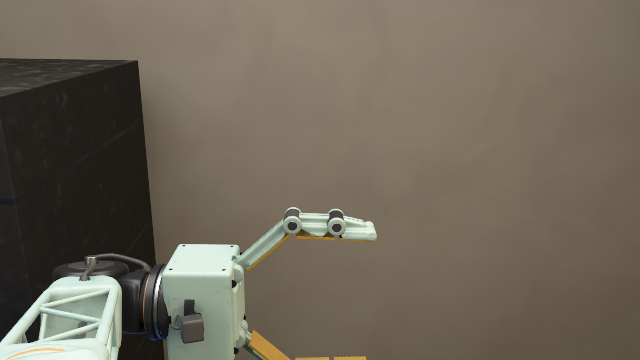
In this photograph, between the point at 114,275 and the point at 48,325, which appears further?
the point at 114,275

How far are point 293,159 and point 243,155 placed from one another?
18.2 centimetres

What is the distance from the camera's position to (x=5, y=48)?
1735 mm

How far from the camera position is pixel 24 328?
1.308ft

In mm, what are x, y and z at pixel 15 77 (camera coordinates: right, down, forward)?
(-687, -231, 1157)

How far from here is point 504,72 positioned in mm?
1798

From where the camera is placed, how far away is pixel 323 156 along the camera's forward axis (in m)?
1.876

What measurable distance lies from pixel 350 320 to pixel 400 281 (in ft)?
0.864

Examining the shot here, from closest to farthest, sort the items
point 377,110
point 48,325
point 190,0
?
point 48,325 < point 190,0 < point 377,110

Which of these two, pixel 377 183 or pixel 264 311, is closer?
pixel 377 183

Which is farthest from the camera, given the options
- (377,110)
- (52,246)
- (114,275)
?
(377,110)

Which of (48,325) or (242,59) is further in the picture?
(242,59)

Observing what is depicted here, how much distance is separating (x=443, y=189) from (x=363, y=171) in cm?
31.2

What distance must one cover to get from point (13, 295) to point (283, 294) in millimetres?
1159

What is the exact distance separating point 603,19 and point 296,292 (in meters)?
1.485

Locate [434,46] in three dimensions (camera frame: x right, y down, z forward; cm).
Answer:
(39.4, -46.0, 176.6)

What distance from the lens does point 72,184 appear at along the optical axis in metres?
1.180

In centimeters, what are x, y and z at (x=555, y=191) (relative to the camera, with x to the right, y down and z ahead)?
(89.0, 4.3, 193.9)

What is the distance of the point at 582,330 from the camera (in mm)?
2130

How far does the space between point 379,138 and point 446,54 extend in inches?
14.58

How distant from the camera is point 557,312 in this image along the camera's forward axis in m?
2.101

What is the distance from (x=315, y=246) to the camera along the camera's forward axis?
6.513ft

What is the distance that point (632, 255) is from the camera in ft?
6.657
